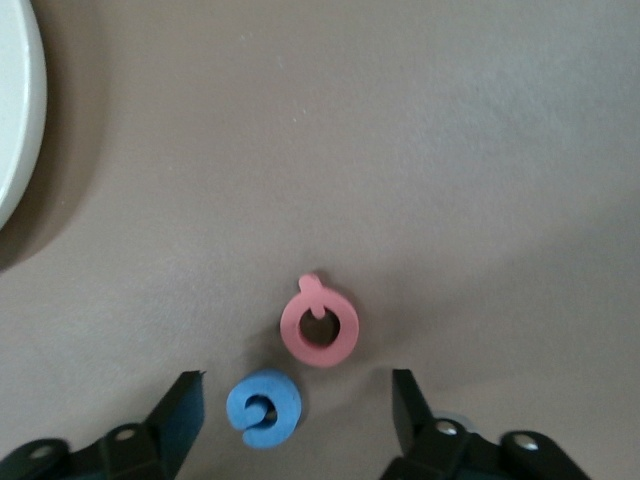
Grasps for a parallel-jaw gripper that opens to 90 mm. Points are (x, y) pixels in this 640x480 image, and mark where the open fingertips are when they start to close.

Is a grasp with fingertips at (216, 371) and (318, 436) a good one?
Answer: Yes

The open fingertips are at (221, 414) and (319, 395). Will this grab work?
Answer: Yes

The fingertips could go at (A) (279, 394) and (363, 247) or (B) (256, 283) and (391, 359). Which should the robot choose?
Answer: B

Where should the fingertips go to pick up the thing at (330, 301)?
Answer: [[265, 293], [378, 356]]

